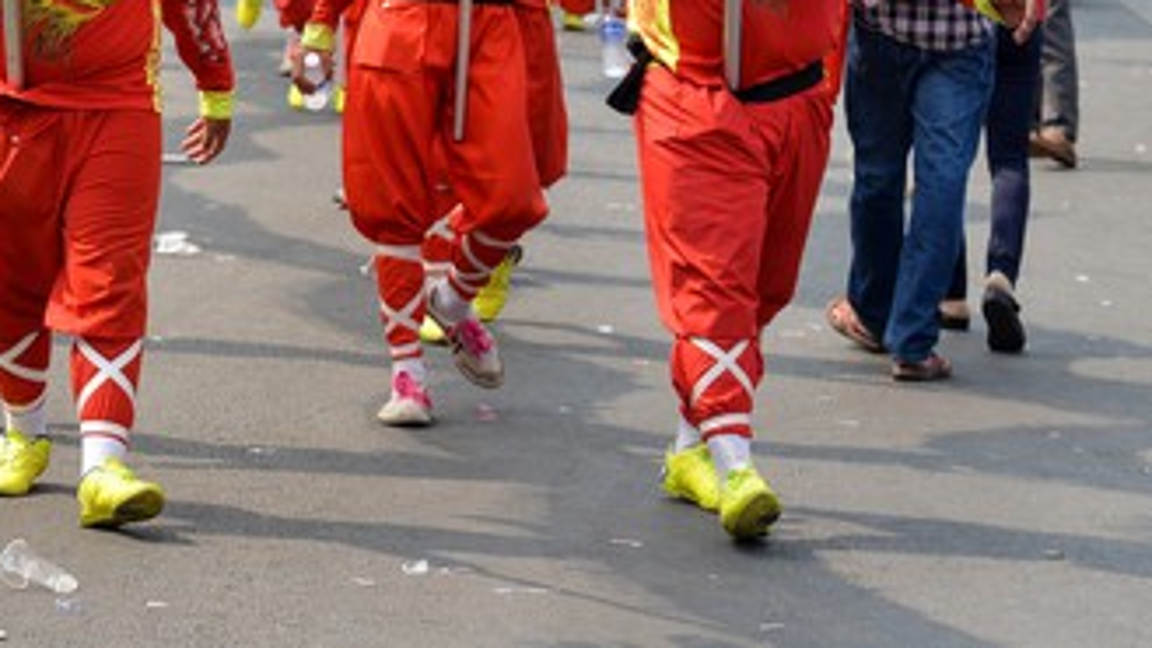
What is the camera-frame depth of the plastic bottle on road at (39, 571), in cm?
689.5
